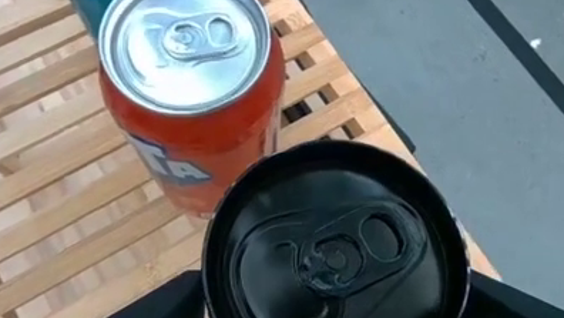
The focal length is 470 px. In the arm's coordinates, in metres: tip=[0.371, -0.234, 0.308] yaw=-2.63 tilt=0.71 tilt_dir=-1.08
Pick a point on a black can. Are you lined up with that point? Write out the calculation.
Black can: pixel (335, 268)
Going straight down, the gripper lands at: (333, 287)
Error right in the image ≈ -0.002 m
Error up in the image ≈ 0.001 m
Image right, in the arm's axes = (cos(yaw), sin(yaw)) = (cos(-2.63), sin(-2.63)) = (-0.872, -0.490)
Image up, in the arm's axes = (-sin(yaw), cos(yaw)) = (0.490, -0.872)
Move = error right · image right + error up · image up = -0.002 · (-0.872, -0.490) + 0.001 · (0.490, -0.872) = (0.002, 0.000) m
New position = tip + move = (0.371, -0.234) + (0.002, 0.000) = (0.373, -0.234) m
Distance to move = √(0.002² + 0.000²) = 0.002 m
Lined up (within 0.02 m)? 0.002 < 0.02, so yes
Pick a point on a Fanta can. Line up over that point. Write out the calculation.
Fanta can: pixel (185, 83)
Going straight down, the gripper lands at: (333, 287)
Error right in the image ≈ -0.043 m
Error up in the image ≈ 0.067 m
Image right, in the arm's axes = (cos(yaw), sin(yaw)) = (cos(-2.63), sin(-2.63)) = (-0.872, -0.490)
Image up, in the arm's axes = (-sin(yaw), cos(yaw)) = (0.490, -0.872)
Move = error right · image right + error up · image up = -0.043 · (-0.872, -0.490) + 0.067 · (0.490, -0.872) = (0.070, -0.037) m
New position = tip + move = (0.371, -0.234) + (0.070, -0.037) = (0.441, -0.271) m
Distance to move = √(0.070² + (-0.037)²) = 0.079 m
Lined up before moving (within 0.02 m)? 0.079 ≥ 0.02, so no
